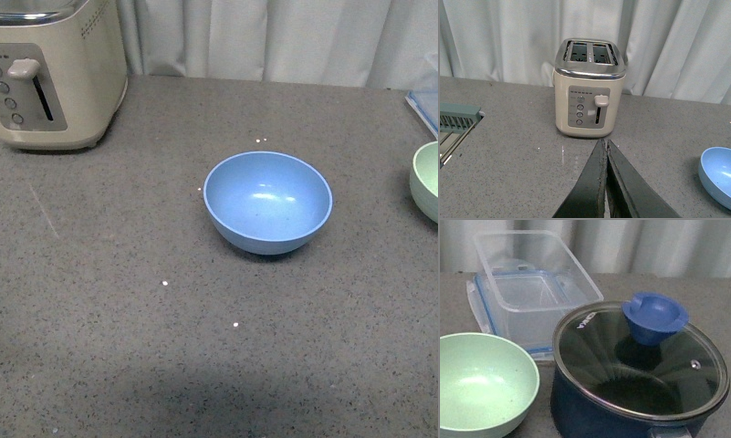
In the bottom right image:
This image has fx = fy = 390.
### Work out which of point (528, 339) and point (652, 336) is closer to the camera. Tell me briefly.
Closer: point (652, 336)

### distance camera point (651, 310)
Answer in a sentence.
It's about 36.5 cm away.

### Report the depth value at point (490, 401). Answer in a sentence.
Its depth is about 40.5 cm.

### What is the Euclidean distance between point (652, 336) and point (651, 310)? Tell me briefly.
2.9 cm

